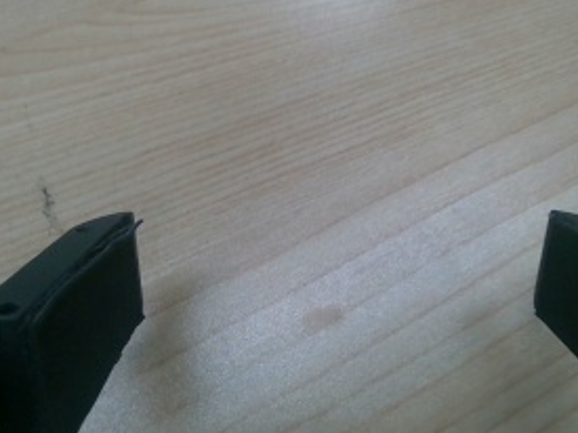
> point (x=339, y=85) further than 23 centimetres from cam
nope
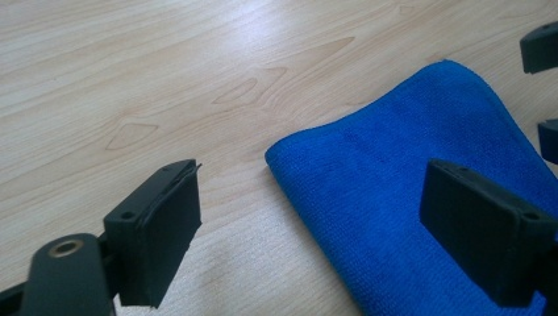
> point (x=134, y=41) further than 12 centimetres from cam
yep
